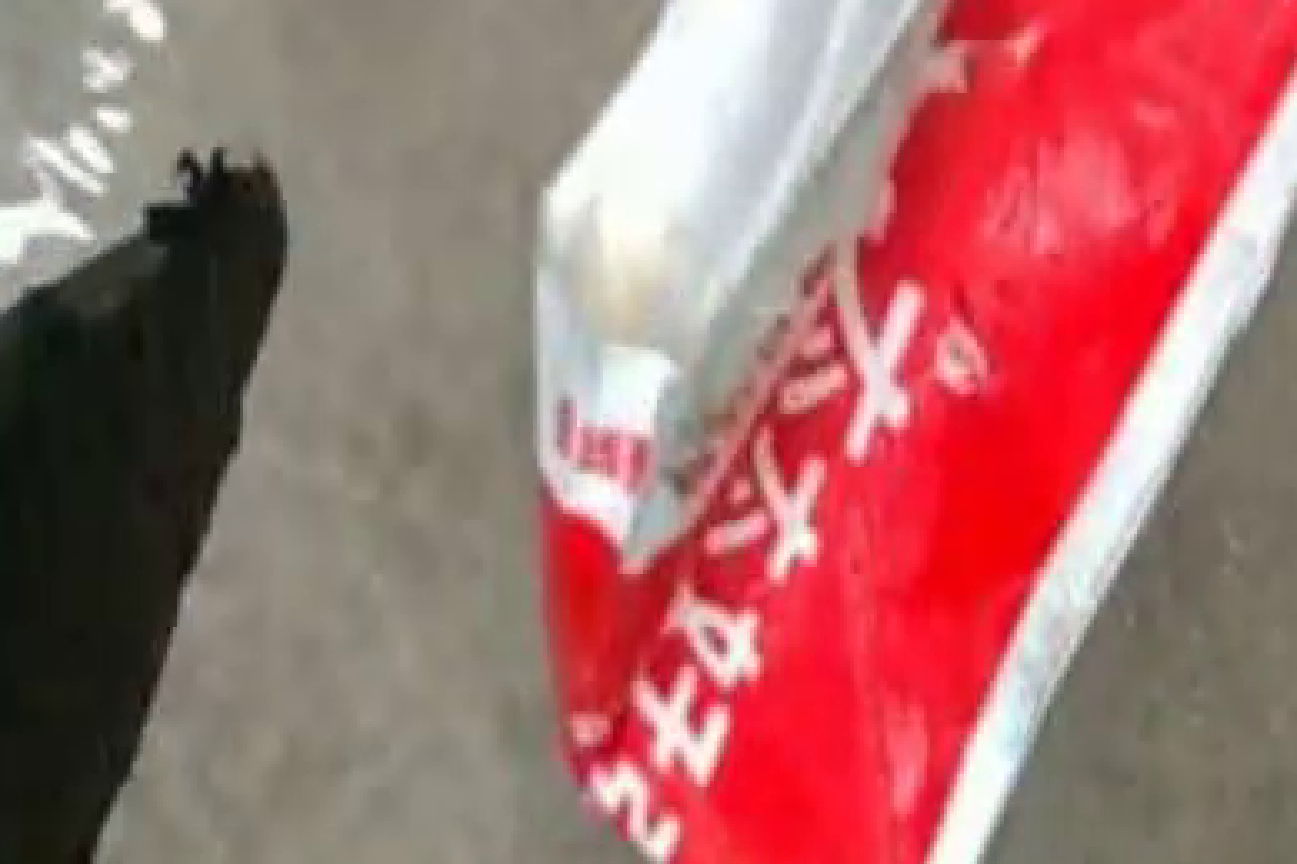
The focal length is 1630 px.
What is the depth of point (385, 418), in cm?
26.8
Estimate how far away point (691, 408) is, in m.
0.233
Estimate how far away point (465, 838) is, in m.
0.262
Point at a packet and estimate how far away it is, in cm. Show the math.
Pixel: (951, 361)
Edge pixels: (568, 161), (1179, 453)
Size in the image = √((1179 - 568)² + (453 - 161)²) = 677 px
Physical size ≈ 9.8 cm
Depth = focal length · physical size / size in the image = 1630 · 9.8 / 677 = 23.6 cm
